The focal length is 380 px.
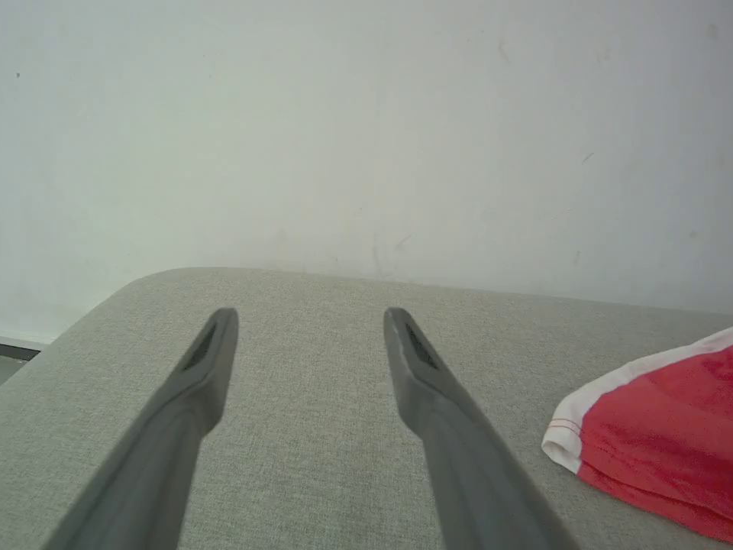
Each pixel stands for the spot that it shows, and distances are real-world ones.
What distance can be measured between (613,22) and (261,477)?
0.51 m

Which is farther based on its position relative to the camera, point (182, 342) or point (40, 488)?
point (182, 342)

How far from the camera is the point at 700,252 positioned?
0.51 m

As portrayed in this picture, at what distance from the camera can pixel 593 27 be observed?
38.7 cm

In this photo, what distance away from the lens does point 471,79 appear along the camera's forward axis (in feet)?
1.39

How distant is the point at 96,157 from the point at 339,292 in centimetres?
44.1

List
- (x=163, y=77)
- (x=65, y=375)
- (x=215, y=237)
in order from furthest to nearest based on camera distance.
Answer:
(x=215, y=237)
(x=163, y=77)
(x=65, y=375)

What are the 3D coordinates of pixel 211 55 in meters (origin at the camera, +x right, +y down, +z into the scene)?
(-0.188, -0.268, 0.429)

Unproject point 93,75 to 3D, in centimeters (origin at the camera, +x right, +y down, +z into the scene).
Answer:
(-36.5, -26.9, 44.9)

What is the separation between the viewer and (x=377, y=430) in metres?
0.23

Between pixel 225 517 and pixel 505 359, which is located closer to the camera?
pixel 225 517

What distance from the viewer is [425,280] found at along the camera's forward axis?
575 millimetres

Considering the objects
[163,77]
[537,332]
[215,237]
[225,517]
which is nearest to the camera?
[225,517]

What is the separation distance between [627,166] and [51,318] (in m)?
1.04

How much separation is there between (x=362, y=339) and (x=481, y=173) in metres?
0.28

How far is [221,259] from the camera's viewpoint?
1.955 ft

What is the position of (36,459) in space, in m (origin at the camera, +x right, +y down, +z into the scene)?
(-0.202, 0.114, 0.204)

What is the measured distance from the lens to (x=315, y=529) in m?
0.18

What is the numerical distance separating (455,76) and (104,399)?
45.5 centimetres

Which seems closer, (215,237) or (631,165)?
(631,165)

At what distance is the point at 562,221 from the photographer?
50.3cm

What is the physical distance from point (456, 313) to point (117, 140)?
1.699ft

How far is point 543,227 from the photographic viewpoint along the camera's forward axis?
20.08 inches
